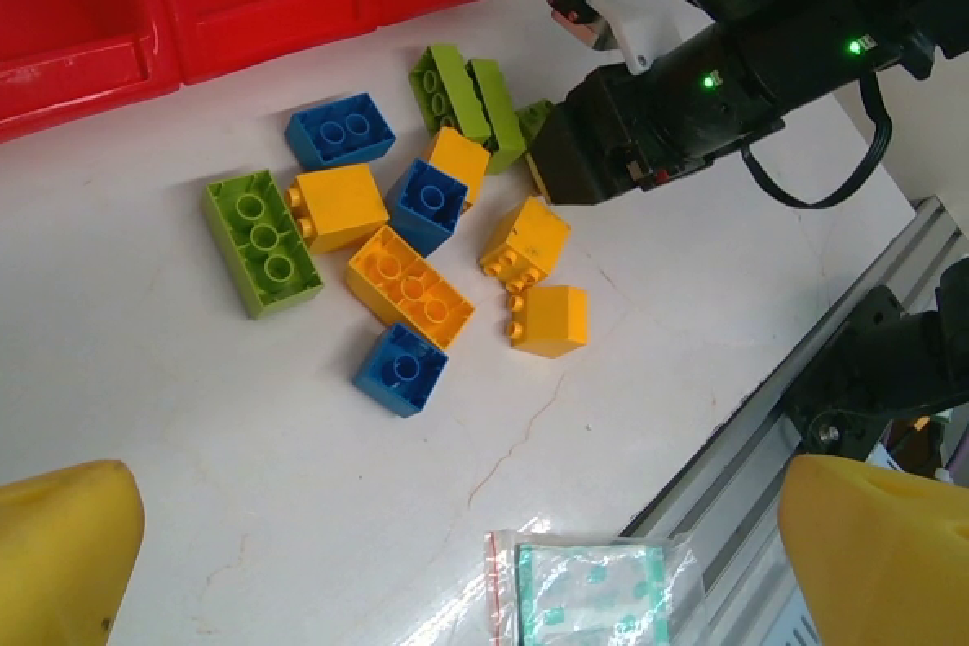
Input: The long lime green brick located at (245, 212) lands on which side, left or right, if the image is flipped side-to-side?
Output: Right.
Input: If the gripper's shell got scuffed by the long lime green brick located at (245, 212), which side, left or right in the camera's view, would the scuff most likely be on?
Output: Left.
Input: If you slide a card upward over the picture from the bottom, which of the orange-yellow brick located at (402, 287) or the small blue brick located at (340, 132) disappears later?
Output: The small blue brick.
